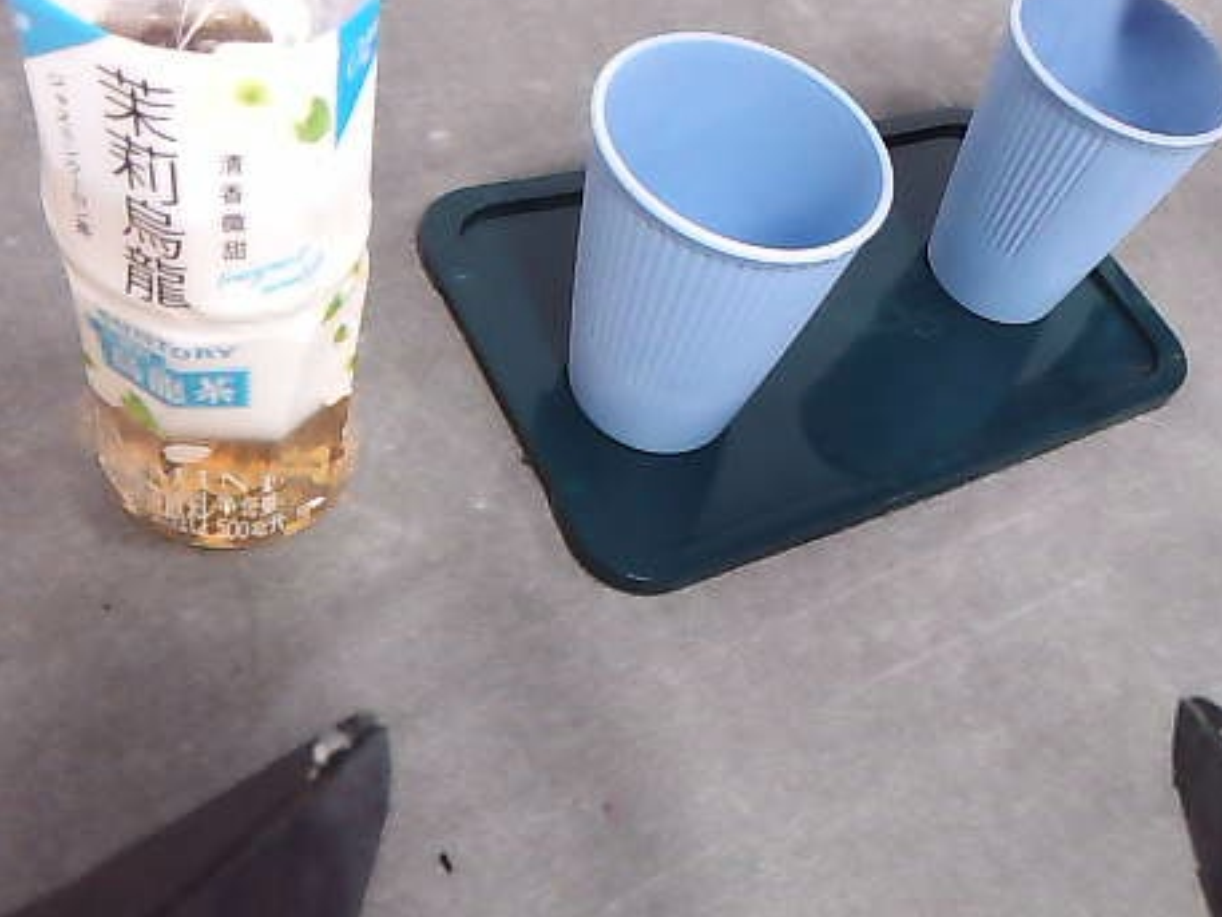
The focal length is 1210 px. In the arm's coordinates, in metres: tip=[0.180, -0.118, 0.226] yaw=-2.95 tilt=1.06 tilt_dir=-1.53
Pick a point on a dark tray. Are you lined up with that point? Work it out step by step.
Dark tray: pixel (905, 397)
Spot straight below the gripper: below the image
Gap right in the image: about 0.097 m
Gap up in the image: about 0.236 m
Image right, in the arm's axes = (cos(yaw), sin(yaw)) = (cos(-2.95), sin(-2.95)) = (-0.982, -0.190)
Image up, in the arm's axes = (-sin(yaw), cos(yaw)) = (0.190, -0.982)
Move = gap right * image right + gap up * image up = 0.097 * (-0.982, -0.190) + 0.236 * (0.190, -0.982) = (-0.050, -0.250) m
New position = tip + move = (0.180, -0.118) + (-0.050, -0.250) = (0.130, -0.368) m
Length of the move = sqrt((-0.050)^2 + (-0.250)^2) = 0.255 m
Lined up (within 0.02 m)? 0.255 >= 0.02, so no
